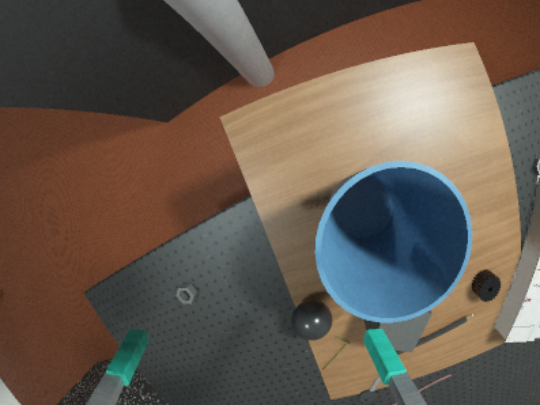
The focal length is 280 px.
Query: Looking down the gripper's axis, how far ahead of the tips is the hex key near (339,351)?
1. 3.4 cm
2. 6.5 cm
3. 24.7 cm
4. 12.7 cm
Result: 4
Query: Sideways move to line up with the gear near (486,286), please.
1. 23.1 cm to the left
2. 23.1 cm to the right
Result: 2
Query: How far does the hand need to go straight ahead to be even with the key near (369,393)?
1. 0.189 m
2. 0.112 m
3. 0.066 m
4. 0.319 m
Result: 2
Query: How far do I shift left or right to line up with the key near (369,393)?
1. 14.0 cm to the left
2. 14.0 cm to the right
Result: 2
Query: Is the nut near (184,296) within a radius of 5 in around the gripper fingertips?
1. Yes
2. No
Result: 2
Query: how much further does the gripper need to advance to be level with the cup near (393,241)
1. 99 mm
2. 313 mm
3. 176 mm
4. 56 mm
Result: 1
